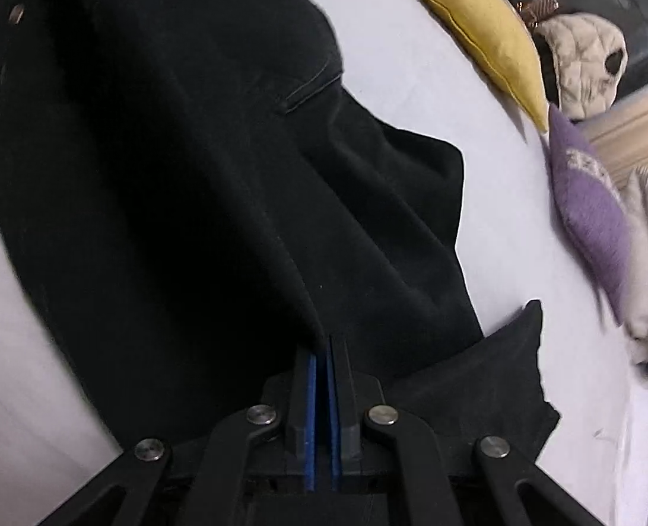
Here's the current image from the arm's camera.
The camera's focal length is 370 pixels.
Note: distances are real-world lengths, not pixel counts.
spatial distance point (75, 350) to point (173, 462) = 7.6 centimeters
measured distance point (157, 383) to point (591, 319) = 68.9 centimeters
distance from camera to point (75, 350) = 11.2 centimeters
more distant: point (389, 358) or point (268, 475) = Point (389, 358)
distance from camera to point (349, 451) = 7.2 centimeters
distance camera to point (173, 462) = 6.8 centimeters
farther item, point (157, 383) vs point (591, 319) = Point (591, 319)
